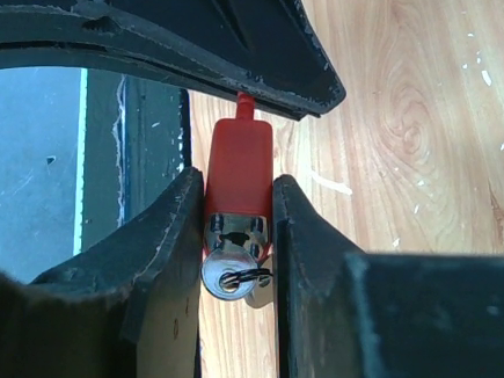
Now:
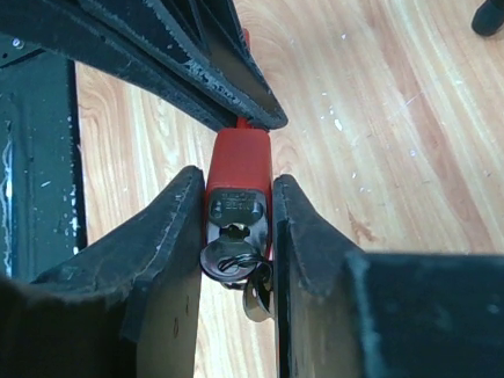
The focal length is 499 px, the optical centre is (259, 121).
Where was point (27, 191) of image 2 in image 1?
[139, 131]
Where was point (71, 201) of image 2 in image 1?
[178, 145]
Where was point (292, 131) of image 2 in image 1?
[423, 83]
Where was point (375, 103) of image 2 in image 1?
out of view
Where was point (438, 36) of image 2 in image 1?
out of view
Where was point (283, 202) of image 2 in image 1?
on the gripper
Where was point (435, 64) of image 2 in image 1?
out of view
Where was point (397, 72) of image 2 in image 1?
out of view
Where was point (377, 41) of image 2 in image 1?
out of view
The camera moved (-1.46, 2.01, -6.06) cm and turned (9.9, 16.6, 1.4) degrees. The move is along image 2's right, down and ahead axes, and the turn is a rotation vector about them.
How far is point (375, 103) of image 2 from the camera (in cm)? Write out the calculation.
Match in image 1: out of view, so can't triangulate
Estimated depth: about 34.3 cm
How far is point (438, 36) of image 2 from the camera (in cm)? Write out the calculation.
Match in image 1: out of view, so can't triangulate
Estimated depth: about 34.5 cm
